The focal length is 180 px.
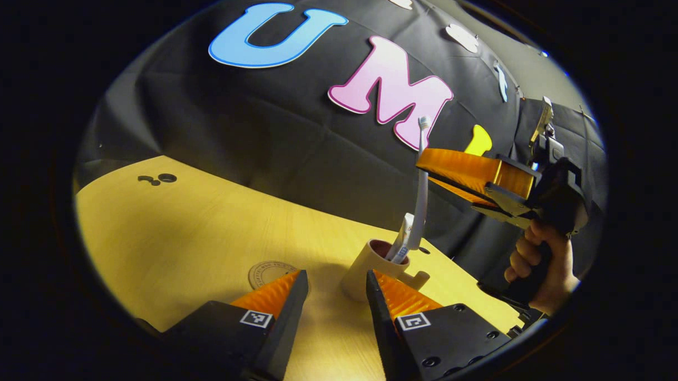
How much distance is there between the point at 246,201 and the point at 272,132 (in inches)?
7.86

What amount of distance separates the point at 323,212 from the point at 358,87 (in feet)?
1.373

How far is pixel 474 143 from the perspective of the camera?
534 millimetres

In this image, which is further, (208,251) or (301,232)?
(301,232)

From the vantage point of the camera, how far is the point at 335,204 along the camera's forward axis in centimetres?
53.9

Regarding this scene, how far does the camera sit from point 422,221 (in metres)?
0.184

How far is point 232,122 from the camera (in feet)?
1.159

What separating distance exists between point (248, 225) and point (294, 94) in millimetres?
343

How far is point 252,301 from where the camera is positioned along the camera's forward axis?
0.275 ft

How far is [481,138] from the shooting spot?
0.533m

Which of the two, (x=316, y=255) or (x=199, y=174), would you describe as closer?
(x=316, y=255)

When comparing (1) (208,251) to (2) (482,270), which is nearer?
(1) (208,251)

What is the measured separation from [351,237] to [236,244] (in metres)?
0.294

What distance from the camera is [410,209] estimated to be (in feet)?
1.974

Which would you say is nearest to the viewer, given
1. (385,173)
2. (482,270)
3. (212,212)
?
(212,212)

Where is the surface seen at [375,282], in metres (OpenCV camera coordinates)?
(0.028, 0.082, 0.121)

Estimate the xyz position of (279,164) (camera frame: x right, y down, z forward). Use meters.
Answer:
(-0.156, -0.077, 0.446)

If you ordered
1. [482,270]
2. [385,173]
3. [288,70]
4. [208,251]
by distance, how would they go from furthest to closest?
[482,270] > [385,173] > [288,70] > [208,251]

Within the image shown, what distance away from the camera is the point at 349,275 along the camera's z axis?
24.9 centimetres

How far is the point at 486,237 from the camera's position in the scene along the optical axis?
0.702 meters

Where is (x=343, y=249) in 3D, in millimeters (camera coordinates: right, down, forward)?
(10, 151, 382)

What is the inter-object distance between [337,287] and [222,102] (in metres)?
0.515

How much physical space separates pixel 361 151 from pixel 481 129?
0.547 meters
